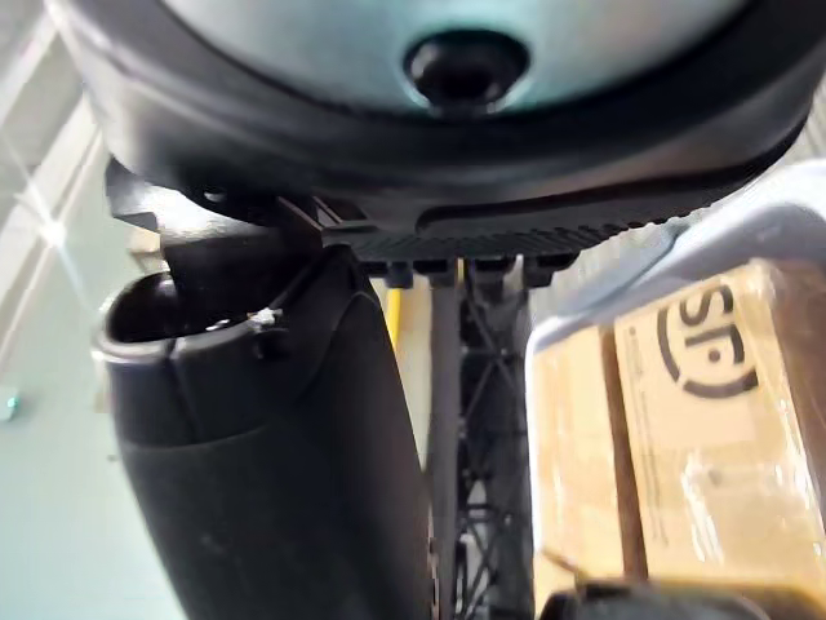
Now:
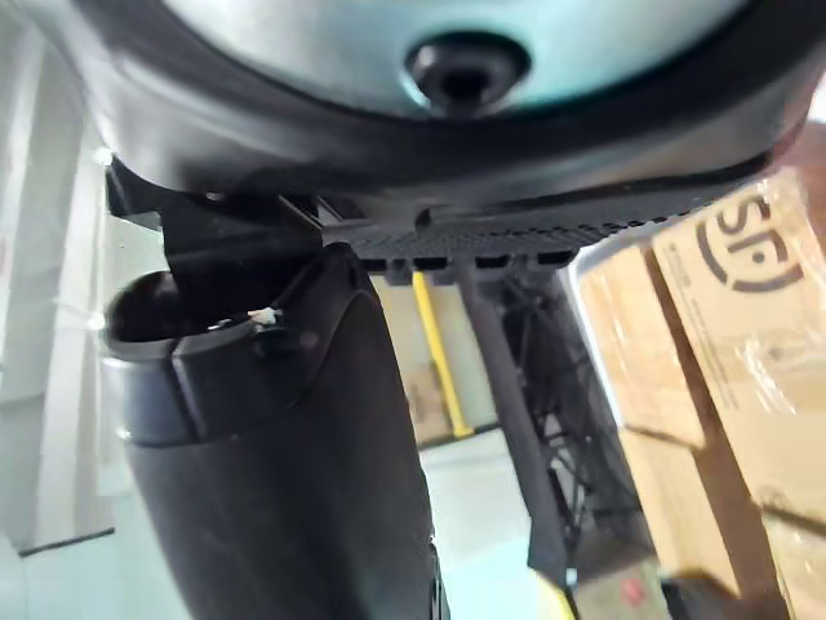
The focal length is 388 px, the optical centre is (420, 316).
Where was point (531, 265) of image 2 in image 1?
on the gripper
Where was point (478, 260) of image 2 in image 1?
on the gripper
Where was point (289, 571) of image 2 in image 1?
on the gripper
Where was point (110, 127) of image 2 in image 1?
moved
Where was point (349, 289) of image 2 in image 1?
on the gripper
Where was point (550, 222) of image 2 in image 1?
on the gripper
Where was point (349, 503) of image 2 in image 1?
moved
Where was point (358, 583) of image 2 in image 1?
moved
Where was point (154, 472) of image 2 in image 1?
on the gripper
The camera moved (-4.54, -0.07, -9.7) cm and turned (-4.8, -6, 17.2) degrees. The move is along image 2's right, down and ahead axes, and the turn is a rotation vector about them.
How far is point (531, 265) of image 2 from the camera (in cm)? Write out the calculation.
Same point in image 1: it moves with the camera, so can't triangulate
Depth by eye ~ 10.9 cm
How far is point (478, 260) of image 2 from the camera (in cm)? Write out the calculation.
Same point in image 1: it moves with the camera, so can't triangulate
Depth by eye ~ 10.9 cm
